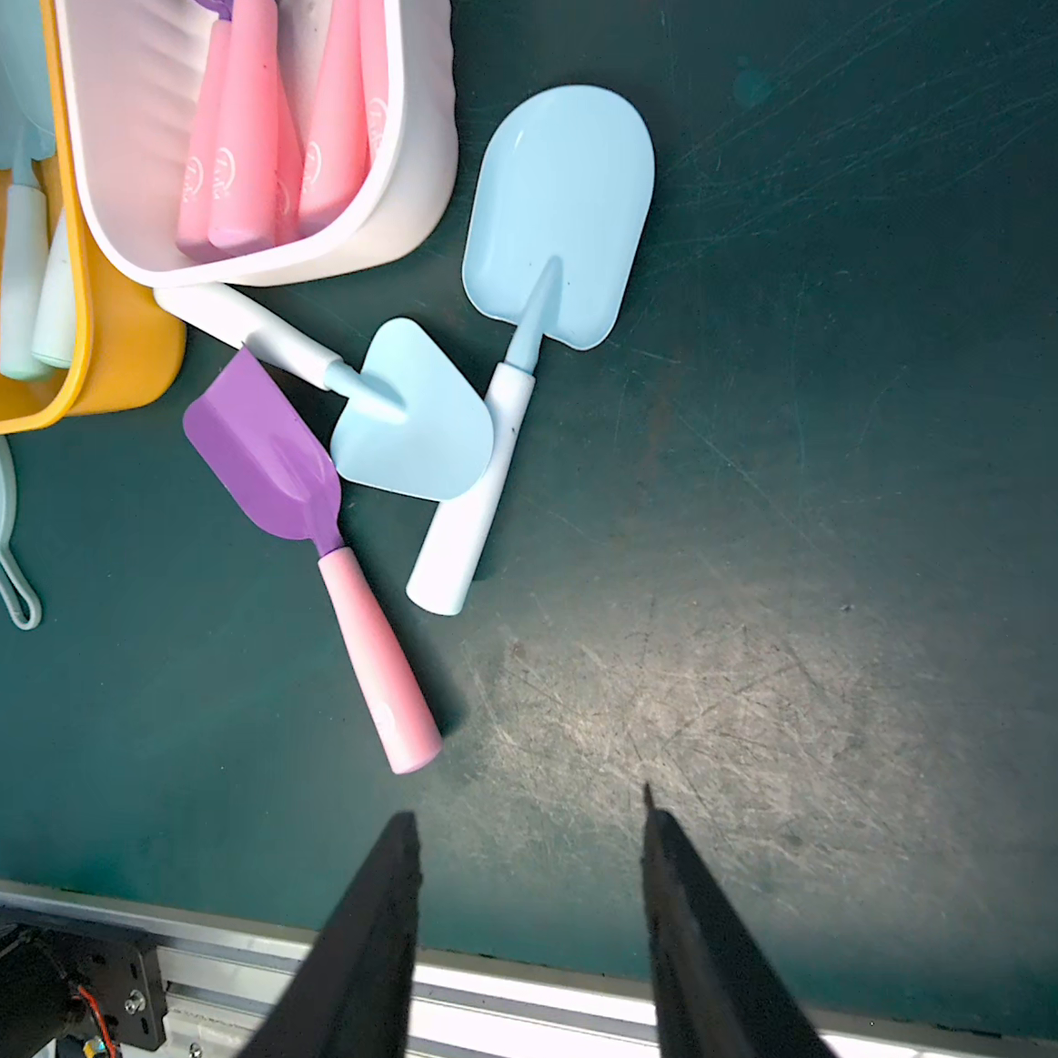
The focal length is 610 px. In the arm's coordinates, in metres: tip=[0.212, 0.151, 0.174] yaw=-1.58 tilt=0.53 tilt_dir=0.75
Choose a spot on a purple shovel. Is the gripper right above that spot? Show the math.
Purple shovel: pixel (247, 432)
Spot straight below the gripper: (675, 613)
Offset right in the picture: about -0.208 m
Offset up in the picture: about 0.070 m
Picture right, in the arm's axes = (cos(yaw), sin(yaw)) = (cos(-1.58), sin(-1.58)) = (-0.009, -1.000)
Picture up, in the arm's axes = (-sin(yaw), cos(yaw)) = (1.000, -0.009)
Move = offset right * picture right + offset up * picture up = -0.208 * (-0.009, -1.000) + 0.070 * (1.000, -0.009) = (0.072, 0.207) m
Goal = tip + move = (0.212, 0.151) + (0.072, 0.207) = (0.284, 0.358) m
Distance to move = sqrt(0.072^2 + 0.207^2) = 0.219 m
Lined up (within 0.02 m)? 0.219 >= 0.02, so no
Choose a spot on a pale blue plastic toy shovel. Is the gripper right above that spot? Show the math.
Pale blue plastic toy shovel: pixel (569, 166)
Spot straight below the gripper: (675, 613)
Offset right in the picture: about -0.042 m
Offset up in the picture: about 0.163 m
Picture right, in the arm's axes = (cos(yaw), sin(yaw)) = (cos(-1.58), sin(-1.58)) = (-0.009, -1.000)
Picture up, in the arm's axes = (-sin(yaw), cos(yaw)) = (1.000, -0.009)
Move = offset right * picture right + offset up * picture up = -0.042 * (-0.009, -1.000) + 0.163 * (1.000, -0.009) = (0.163, 0.041) m
Goal = tip + move = (0.212, 0.151) + (0.163, 0.041) = (0.375, 0.192) m
Distance to move = sqrt(0.163^2 + 0.041^2) = 0.168 m
Lined up (within 0.02 m)? 0.168 >= 0.02, so no
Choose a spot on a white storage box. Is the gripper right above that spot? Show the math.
White storage box: pixel (132, 42)
Spot straight below the gripper: (675, 613)
Offset right in the picture: about -0.240 m
Offset up in the picture: about 0.233 m
Picture right, in the arm's axes = (cos(yaw), sin(yaw)) = (cos(-1.58), sin(-1.58)) = (-0.009, -1.000)
Picture up, in the arm's axes = (-sin(yaw), cos(yaw)) = (1.000, -0.009)
Move = offset right * picture right + offset up * picture up = -0.240 * (-0.009, -1.000) + 0.233 * (1.000, -0.009) = (0.235, 0.238) m
Goal = tip + move = (0.212, 0.151) + (0.235, 0.238) = (0.447, 0.389) m
Distance to move = sqrt(0.235^2 + 0.238^2) = 0.334 m
Lined up (within 0.02 m)? 0.334 >= 0.02, so no
